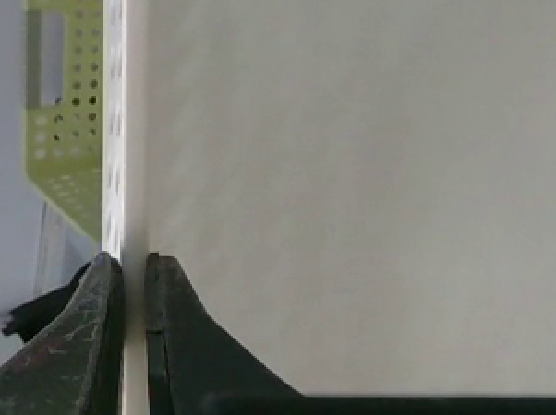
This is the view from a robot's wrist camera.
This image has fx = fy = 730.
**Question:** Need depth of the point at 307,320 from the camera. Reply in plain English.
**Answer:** Estimated at 9.3 inches.

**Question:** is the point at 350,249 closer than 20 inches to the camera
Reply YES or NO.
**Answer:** YES.

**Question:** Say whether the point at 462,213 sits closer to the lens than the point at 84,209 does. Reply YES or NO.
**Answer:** YES.

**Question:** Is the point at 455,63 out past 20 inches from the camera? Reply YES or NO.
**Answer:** NO.

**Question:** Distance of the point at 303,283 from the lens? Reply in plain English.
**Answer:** About 9.2 inches from the camera.

